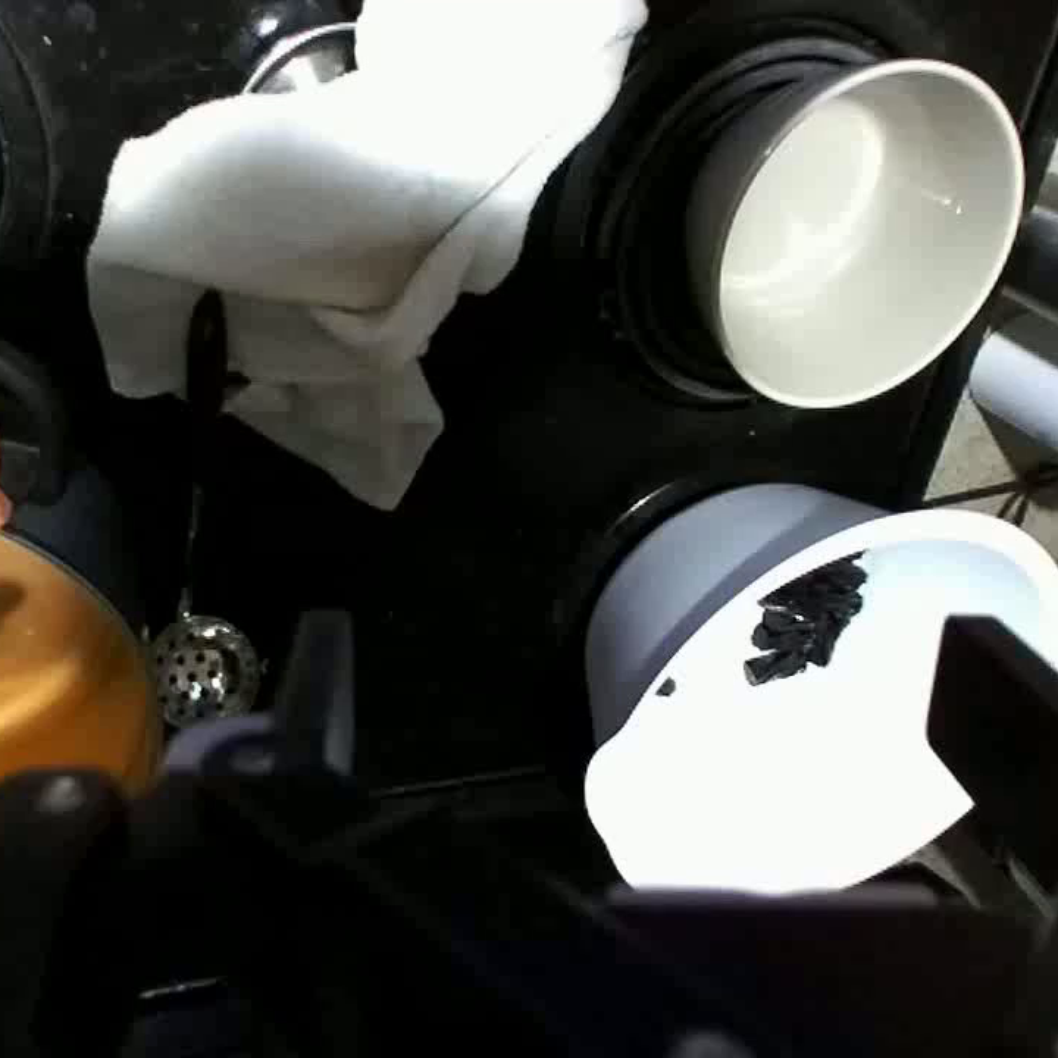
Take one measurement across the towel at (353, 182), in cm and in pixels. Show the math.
Actual size ~ 14.4 cm
Endpoints: (203, 104), (513, 265)
Size in pixels = sqrt((513 - 203)**2 + (265 - 104)**2) = 349 px
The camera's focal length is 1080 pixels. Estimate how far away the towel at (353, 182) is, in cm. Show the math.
Depth = focal length * actual size / size in pixels = 1080 * 14.4 / 349 = 44.6 cm
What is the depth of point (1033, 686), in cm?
13.4
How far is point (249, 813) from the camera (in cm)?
10.6
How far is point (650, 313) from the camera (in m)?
0.57
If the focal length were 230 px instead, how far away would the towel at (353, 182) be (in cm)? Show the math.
Depth = focal length * actual size / size in pixels = 230 * 14.4 / 349 = 9.5 cm
